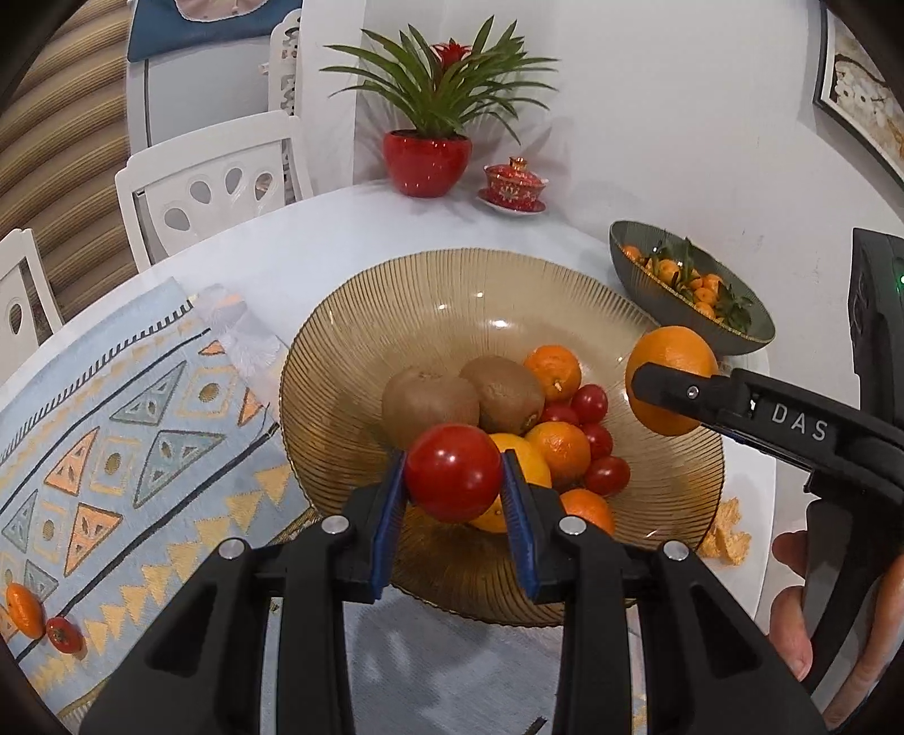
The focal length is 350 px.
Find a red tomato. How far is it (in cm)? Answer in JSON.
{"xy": [452, 472], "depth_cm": 10.1}
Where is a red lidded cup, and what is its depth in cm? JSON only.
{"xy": [514, 187], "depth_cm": 48.9}
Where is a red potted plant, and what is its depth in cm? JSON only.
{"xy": [428, 161], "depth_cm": 49.0}
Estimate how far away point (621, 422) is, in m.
0.25
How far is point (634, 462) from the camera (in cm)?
22.0
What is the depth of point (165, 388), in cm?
20.5
